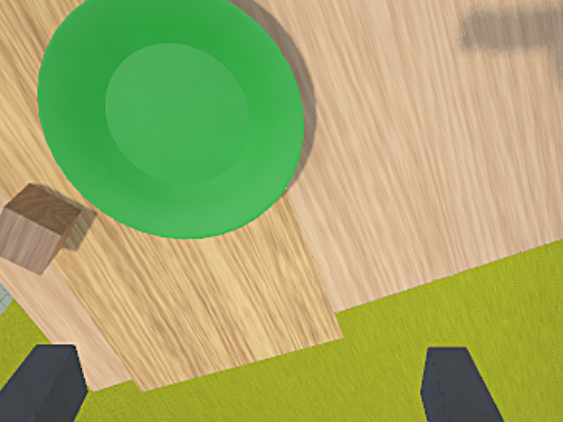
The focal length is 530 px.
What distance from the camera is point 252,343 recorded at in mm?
514

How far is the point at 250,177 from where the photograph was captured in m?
0.42

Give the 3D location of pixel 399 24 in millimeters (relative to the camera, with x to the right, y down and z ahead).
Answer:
(84, -132, 380)

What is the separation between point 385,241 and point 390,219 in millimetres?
22

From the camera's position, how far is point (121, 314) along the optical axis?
501 millimetres

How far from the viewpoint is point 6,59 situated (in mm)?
400

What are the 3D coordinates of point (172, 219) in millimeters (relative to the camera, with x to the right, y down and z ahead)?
(-88, 8, 436)

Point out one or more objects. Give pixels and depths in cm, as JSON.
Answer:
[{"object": "block", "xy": [33, 228], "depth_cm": 41.1}, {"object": "plate", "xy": [169, 109], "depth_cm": 40.8}]

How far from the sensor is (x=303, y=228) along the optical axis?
45.5 centimetres

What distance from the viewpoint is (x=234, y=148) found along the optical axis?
42.0 cm

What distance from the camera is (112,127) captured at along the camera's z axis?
0.42m

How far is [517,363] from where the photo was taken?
1690 millimetres
